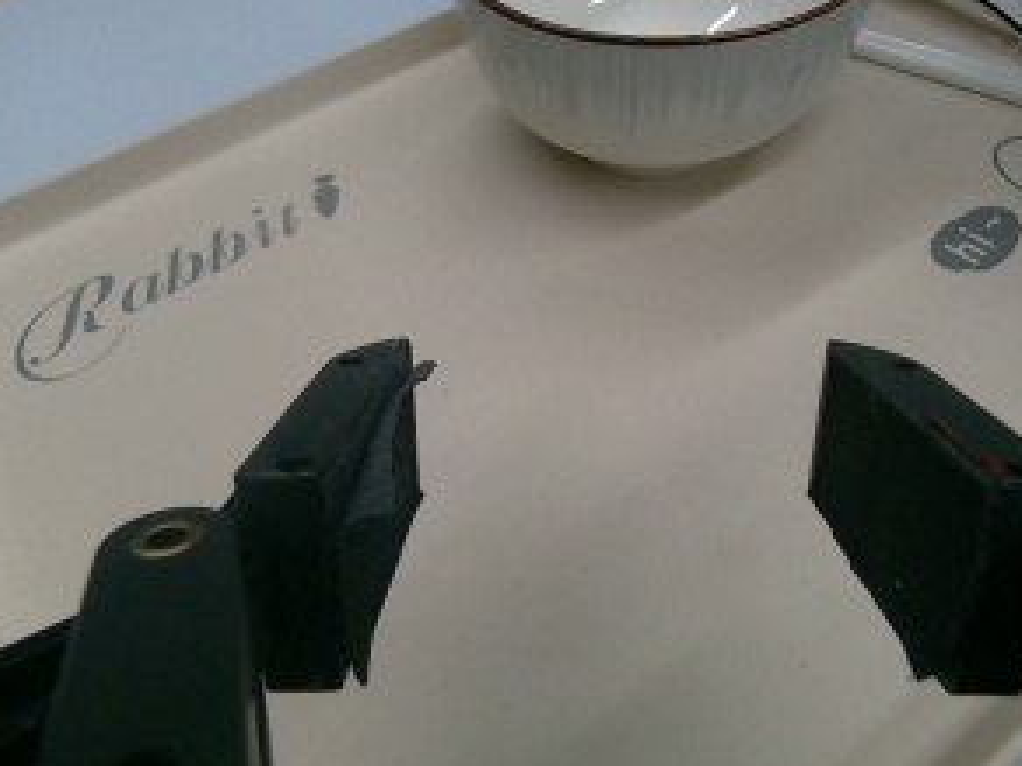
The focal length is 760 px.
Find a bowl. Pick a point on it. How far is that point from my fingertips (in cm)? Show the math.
Where the fingertips would meet: at (611, 410), depth ≈ 11.4 cm
Bowl: at (635, 64), depth ≈ 23.7 cm
Forward = object depth - fingertip depth = 23.7 - 11.4 = 12.3 cm
Right of the fingertips ≈ 1.8 cm
Down from the fingertips ≈ -10.0 cm
Distance = sqrt(forward^2 + right^2 + down^2) = sqrt(12.3^2 + 1.8^2 + (-10.0)^2) = 16.0 cm
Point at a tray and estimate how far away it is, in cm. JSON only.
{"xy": [635, 393], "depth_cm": 24.4}
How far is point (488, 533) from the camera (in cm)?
22.0
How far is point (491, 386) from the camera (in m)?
0.25
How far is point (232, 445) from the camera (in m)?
0.23
